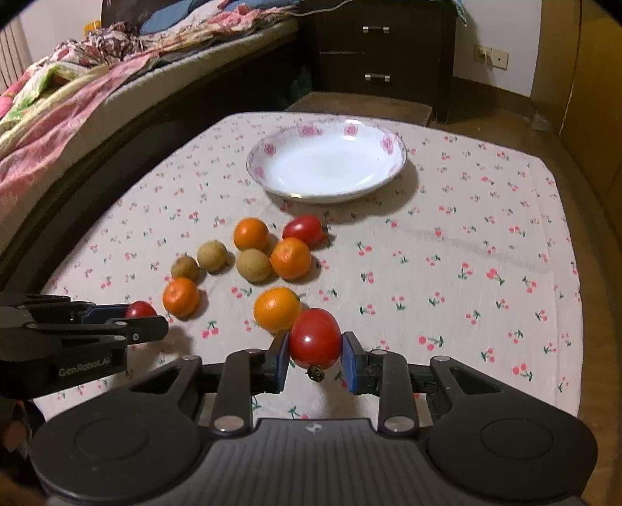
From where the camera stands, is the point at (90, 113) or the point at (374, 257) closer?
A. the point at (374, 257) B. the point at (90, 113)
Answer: A
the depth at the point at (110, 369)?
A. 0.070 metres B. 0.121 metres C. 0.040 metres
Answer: B
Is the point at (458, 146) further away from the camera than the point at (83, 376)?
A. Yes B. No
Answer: A
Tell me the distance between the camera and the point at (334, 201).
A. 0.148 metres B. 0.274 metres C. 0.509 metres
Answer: B
